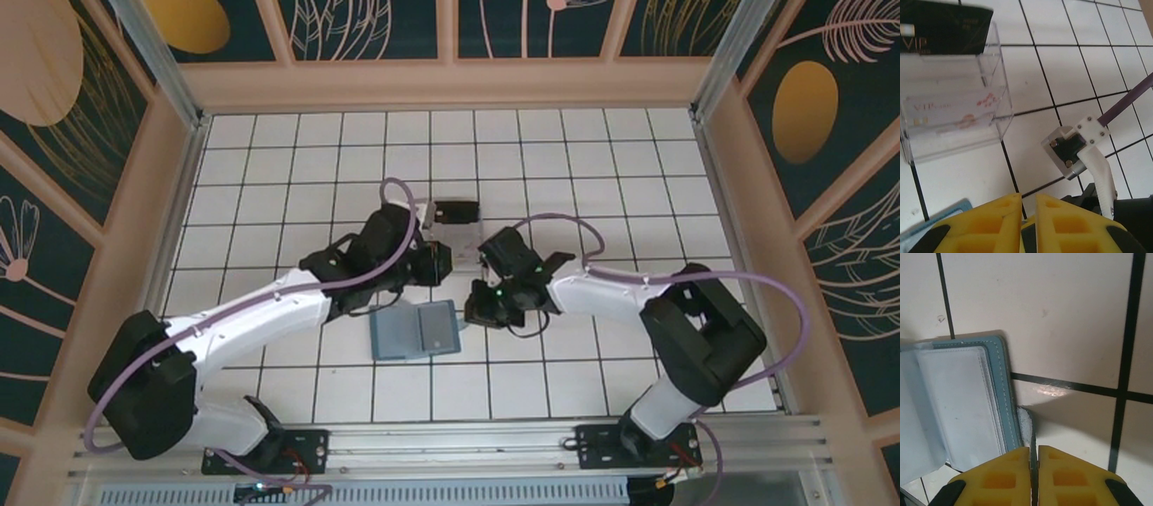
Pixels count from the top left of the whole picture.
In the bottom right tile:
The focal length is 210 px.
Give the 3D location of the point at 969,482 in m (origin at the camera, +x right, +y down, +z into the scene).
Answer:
(-0.017, 0.031, 0.062)

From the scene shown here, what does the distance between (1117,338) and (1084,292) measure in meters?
0.022

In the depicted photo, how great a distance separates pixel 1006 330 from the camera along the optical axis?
0.106m

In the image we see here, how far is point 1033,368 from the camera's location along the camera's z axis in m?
0.105

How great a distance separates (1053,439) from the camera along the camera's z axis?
0.114m

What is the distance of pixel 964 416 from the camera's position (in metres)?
0.135

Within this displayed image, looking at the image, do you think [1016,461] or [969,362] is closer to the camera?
[1016,461]

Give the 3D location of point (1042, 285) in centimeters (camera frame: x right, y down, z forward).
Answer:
(0.7, -4.0, 8.9)

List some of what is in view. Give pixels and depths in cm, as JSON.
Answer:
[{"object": "card holder", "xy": [939, 406], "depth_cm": 14.6}]

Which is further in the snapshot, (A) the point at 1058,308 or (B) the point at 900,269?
(B) the point at 900,269

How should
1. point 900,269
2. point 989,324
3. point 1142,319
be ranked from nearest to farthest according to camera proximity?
point 1142,319 → point 989,324 → point 900,269

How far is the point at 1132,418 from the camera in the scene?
0.087 metres

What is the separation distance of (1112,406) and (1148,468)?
0.106 feet

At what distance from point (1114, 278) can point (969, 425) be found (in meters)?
0.113

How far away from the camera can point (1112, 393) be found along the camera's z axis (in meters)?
0.088

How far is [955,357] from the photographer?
0.121 metres

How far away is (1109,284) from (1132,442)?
66 millimetres

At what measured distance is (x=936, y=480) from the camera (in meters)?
0.219
